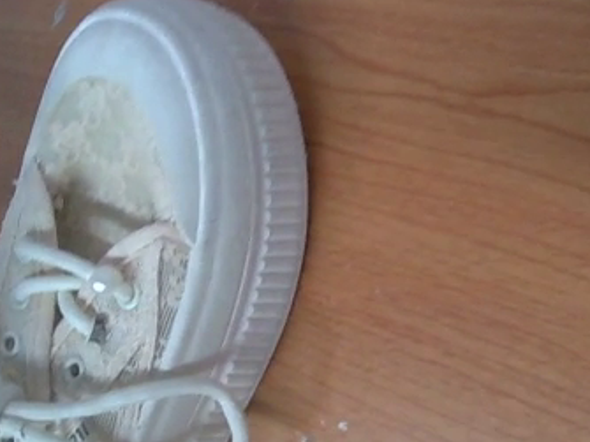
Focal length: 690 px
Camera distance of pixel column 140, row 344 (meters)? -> roughly 0.204 meters
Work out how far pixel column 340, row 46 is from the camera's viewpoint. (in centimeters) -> roughly 22.8 centimeters
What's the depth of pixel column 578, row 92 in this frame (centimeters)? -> roughly 18.4 centimeters
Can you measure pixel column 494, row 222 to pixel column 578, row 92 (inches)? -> roughly 1.6 inches
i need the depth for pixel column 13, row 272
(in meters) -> roughly 0.231 meters
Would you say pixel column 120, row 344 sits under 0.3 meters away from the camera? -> yes
